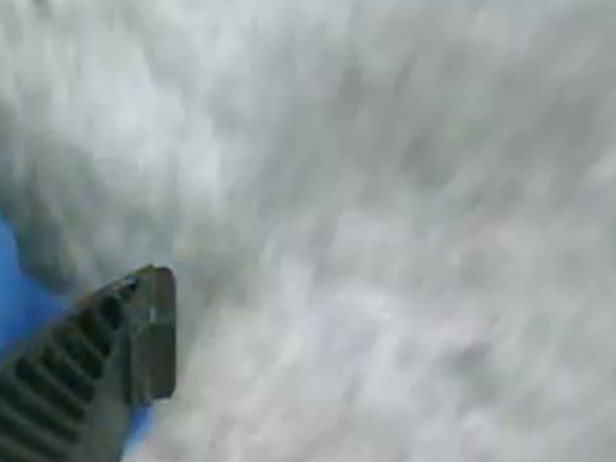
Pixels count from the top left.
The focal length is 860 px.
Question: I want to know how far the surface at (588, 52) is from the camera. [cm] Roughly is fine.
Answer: 14cm

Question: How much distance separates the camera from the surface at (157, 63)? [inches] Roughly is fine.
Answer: 6in

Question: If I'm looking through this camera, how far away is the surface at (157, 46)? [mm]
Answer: 139mm

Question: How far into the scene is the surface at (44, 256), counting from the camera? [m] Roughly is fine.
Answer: 0.15m

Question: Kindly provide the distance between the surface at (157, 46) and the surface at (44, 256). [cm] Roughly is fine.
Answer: 4cm

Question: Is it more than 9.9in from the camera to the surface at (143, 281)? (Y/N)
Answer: N

